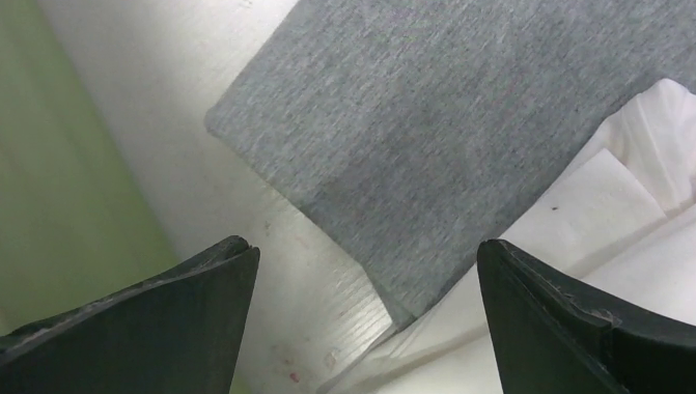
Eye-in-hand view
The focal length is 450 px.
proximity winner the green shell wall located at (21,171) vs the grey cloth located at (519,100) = green shell wall
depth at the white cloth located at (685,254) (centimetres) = 15.8
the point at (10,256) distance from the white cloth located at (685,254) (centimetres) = 21.5
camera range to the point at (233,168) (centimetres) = 20.4
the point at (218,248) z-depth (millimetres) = 130
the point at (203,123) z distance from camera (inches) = 7.3
